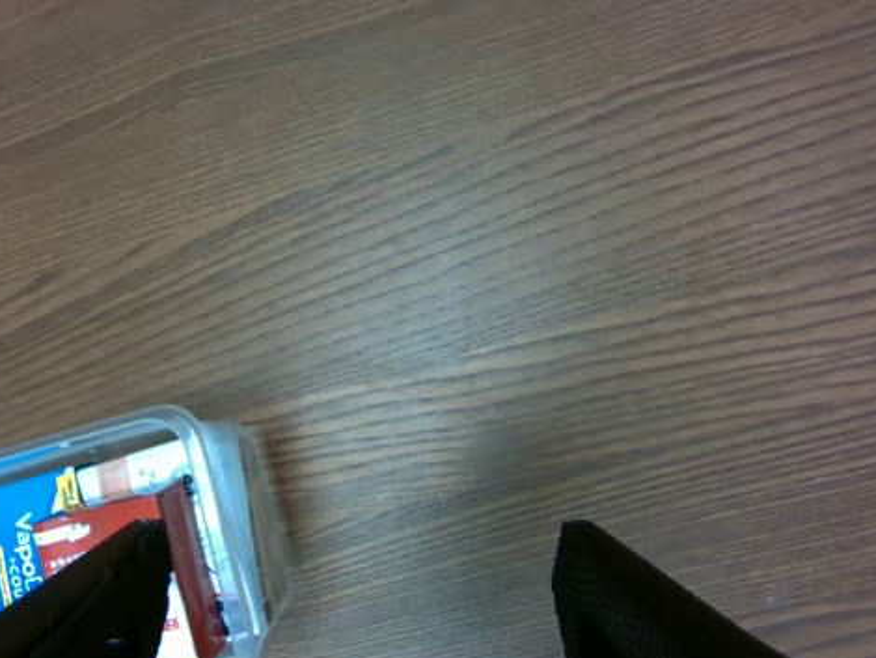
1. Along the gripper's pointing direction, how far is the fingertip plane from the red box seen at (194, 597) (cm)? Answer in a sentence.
For the fingertips to be even with the red box seen at (194, 597), the arm must advance 13 cm.
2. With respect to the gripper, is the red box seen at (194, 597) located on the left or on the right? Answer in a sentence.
Relative to my fingers, the red box seen at (194, 597) is on my left.
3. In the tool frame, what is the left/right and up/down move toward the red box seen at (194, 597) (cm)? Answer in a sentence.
Aligning the claw with the red box seen at (194, 597) in the gripper's frame takes 7 cm to the left and 16 cm down.
